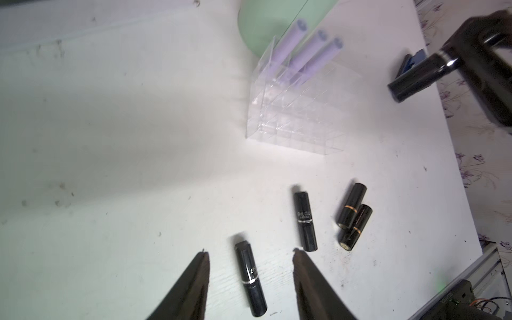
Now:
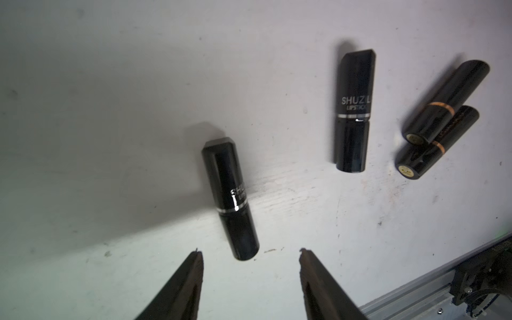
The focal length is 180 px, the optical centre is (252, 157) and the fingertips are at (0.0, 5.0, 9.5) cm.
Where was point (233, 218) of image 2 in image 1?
[251, 287]
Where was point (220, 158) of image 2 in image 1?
[244, 253]
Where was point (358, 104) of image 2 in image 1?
[305, 215]
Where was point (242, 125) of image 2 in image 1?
[251, 233]
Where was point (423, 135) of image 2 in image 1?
[345, 224]
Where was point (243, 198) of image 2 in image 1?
[256, 274]
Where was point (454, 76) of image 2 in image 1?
[352, 191]
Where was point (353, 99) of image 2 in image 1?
[302, 213]
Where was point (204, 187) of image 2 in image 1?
[235, 270]
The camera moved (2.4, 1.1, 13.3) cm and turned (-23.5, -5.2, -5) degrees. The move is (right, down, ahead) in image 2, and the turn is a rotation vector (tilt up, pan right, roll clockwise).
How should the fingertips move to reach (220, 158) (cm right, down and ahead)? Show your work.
Match in image 1: (244, 253)
Lens distortion: small
With the camera's turn undone = (244, 253) rotated by (23.5, 5.2, 5) degrees = (256, 171)
Parallax in x = 256 - 220 = 36 px
Pixels from centre = 256 - 252 = 4 px
Depth = (focal length * move right - pixels from centre * move ahead) / parallax = (180 * 2.4 - 4 * 13.3) / 36 = (432 - 53.2) / 36 = 378.8 / 36 = 10.5 cm
Right of the camera = (x - centre x) * depth / focal length = (220 - 252) * 10.5 / 180 = -1.9 cm
Down from the camera = (y - centre y) * depth / focal length = (158 - 157) * 10.5 / 180 = 0.1 cm
Offset = (right, down, depth) - fingertips = (-1.9, 0.1, 10.5) - (0.0, 5.0, 9.5) = (-1.9, -4.9, 1.0) cm
Would the fingertips close on that exact spot? no
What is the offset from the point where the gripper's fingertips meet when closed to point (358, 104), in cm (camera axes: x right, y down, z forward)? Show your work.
Match in image 1: (305, 215)
Lens distortion: small, but non-square pixels can throw off triangulation
Depth ≈ 11.6 cm
Right of the camera ≈ 6.8 cm
Down from the camera ≈ -3.2 cm
Offset = (right, down, depth) - fingertips = (6.8, -3.2, 11.6) - (0.0, 5.0, 9.5) = (6.8, -8.2, 2.1) cm
Would the fingertips close on that exact spot? no
